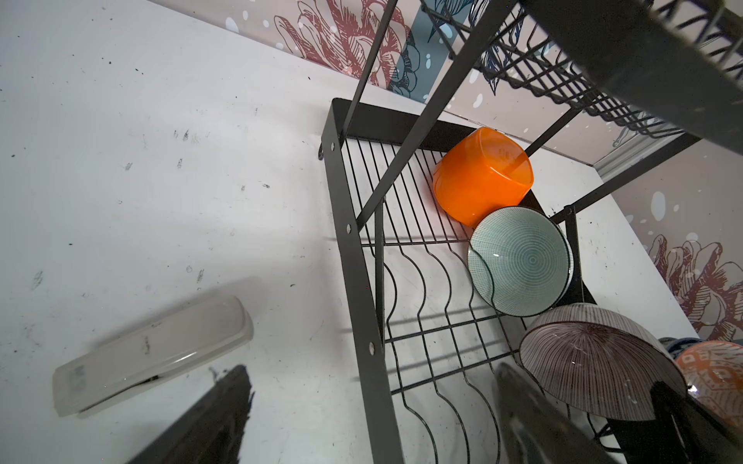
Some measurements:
<question>To push the orange bowl near (483, 174) off the farther of the photo's left and right edges, which side of it do I poke, right or left?</question>
<answer>Right</answer>
<question>Where should a robot be, left or right of the orange bowl near (483, 174), to pull it away from the side edge of the picture it's nearest?</question>
<answer>Left</answer>
